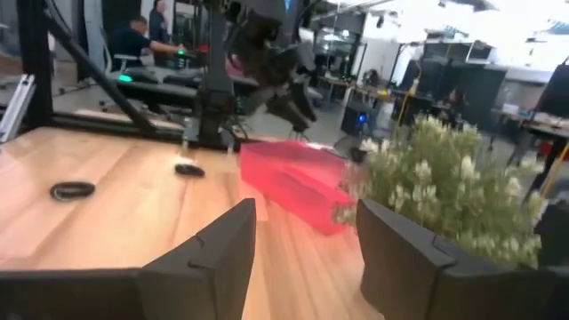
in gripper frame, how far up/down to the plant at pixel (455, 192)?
Down by 2.0 inches.

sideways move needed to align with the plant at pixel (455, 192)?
Right by 5.3 inches.

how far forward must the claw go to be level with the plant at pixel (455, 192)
4.7 inches.

